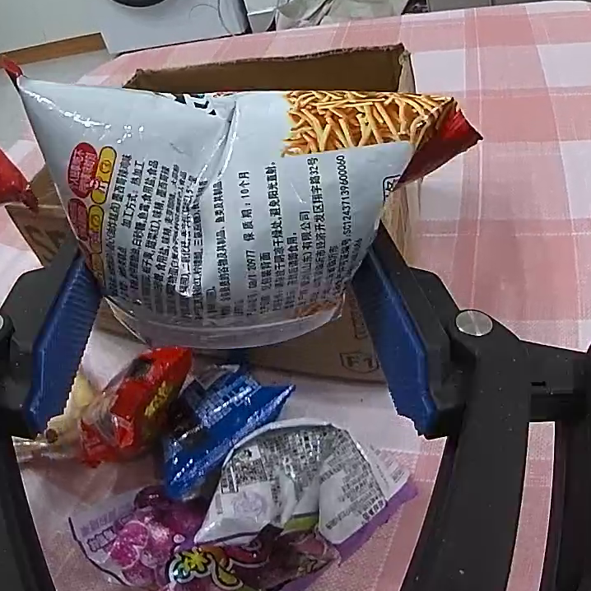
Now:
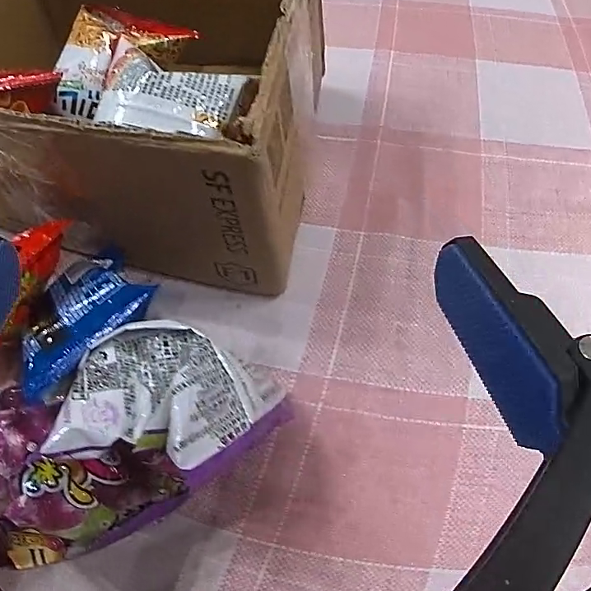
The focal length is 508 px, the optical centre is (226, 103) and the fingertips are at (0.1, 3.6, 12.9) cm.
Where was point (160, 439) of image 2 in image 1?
[308, 521]
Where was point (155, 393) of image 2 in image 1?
[298, 482]
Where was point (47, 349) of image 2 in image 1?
[188, 449]
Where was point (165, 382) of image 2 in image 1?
[308, 471]
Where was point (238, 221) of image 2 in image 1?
[361, 313]
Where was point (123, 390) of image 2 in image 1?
[269, 482]
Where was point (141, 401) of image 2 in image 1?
[285, 490]
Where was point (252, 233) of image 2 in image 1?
[373, 323]
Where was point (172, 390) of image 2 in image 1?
[320, 477]
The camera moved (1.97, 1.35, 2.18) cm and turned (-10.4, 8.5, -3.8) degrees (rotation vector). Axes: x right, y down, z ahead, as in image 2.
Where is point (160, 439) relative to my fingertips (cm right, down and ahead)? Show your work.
In image 1: (308, 521)
Lens distortion: too large to triangulate
Depth by eye ~ 13.8 cm
Right of the camera ~ -2.1 cm
Down from the camera ~ 11.0 cm
From the fingertips = (right, down, depth) - fingertips = (-2.1, 11.0, 13.8) - (0.1, 3.6, 12.9) = (-2.2, 7.4, 0.9) cm
Is that point where the fingertips would close? no
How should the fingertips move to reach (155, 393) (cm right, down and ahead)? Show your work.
In image 1: (298, 482)
Lens distortion: too large to triangulate
Depth by eye ~ 14.8 cm
Right of the camera ~ -2.4 cm
Down from the camera ~ 9.6 cm
From the fingertips = (right, down, depth) - fingertips = (-2.4, 9.6, 14.8) - (0.1, 3.6, 12.9) = (-2.5, 6.0, 1.9) cm
Is that point where the fingertips would close? no
